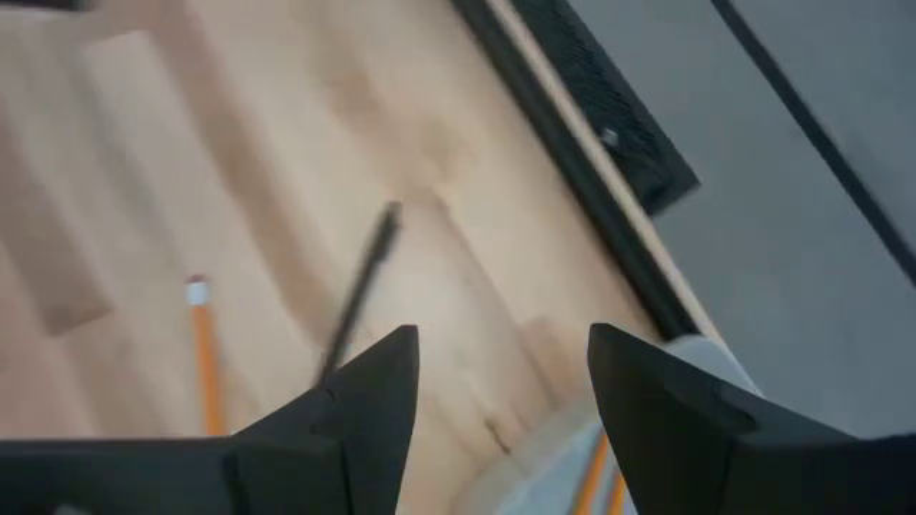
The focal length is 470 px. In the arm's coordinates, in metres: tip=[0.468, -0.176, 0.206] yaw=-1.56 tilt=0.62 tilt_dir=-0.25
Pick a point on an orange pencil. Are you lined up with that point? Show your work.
Orange pencil: pixel (198, 291)
Going straight down, the gripper lands at: (419, 360)
Gap right in the image ≈ -0.146 m
Gap up in the image ≈ 0.044 m
Image right, in the arm's axes = (cos(yaw), sin(yaw)) = (cos(-1.56), sin(-1.56)) = (0.011, -1.000)
Image up, in the arm's axes = (-sin(yaw), cos(yaw)) = (1.000, 0.011)
Move = gap right × image right + gap up × image up = -0.146 × (0.011, -1.000) + 0.044 × (1.000, 0.011) = (0.042, 0.146) m
Goal = tip + move = (0.468, -0.176) + (0.042, 0.146) = (0.510, -0.030) m
Distance to move = √(0.042² + 0.146²) = 0.152 m
Lined up (within 0.02 m)? 0.152 ≥ 0.02, so no
